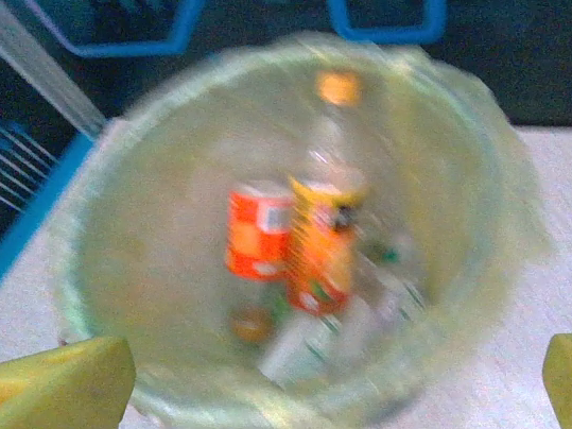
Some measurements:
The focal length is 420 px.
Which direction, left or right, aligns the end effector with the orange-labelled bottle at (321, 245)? left
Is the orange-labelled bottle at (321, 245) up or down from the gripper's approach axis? down
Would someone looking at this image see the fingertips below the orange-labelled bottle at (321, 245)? yes
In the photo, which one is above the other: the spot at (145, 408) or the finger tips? the finger tips
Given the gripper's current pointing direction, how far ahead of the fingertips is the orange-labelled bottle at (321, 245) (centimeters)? ~22.1 centimeters
